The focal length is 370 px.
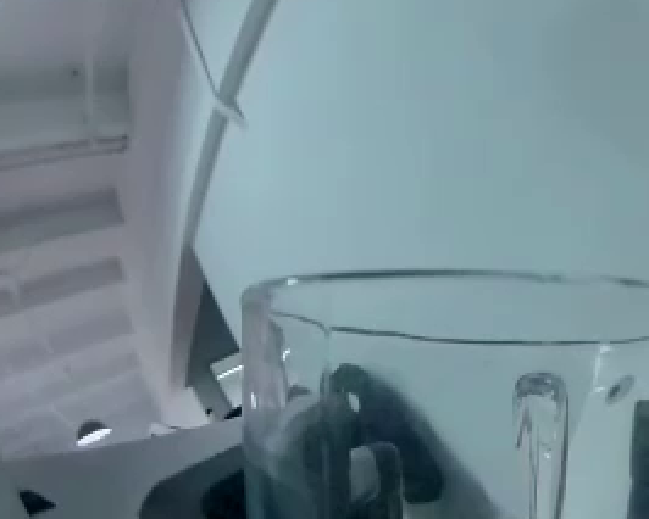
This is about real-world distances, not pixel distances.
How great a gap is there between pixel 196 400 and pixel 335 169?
5.126 meters

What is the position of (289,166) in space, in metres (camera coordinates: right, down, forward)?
(-0.112, -0.270, 1.134)

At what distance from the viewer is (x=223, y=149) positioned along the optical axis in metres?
1.521

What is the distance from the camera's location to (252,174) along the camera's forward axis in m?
1.344

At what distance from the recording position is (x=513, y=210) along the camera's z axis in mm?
571

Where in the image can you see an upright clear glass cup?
(489, 469)

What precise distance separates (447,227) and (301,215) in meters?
0.539

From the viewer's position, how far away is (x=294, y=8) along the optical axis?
0.968 m

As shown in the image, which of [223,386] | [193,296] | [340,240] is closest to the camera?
[340,240]

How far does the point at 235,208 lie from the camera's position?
1534mm

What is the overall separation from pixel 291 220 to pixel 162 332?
286.4 cm

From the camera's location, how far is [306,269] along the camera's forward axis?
118.8cm

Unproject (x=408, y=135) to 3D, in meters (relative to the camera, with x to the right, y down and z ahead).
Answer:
(0.160, -0.255, 0.725)

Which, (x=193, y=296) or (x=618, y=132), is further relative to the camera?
(x=193, y=296)

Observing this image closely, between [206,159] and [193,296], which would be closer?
[206,159]

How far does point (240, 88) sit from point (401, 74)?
2.577 ft

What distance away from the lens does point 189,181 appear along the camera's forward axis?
5.858ft

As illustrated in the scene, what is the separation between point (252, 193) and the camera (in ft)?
4.522
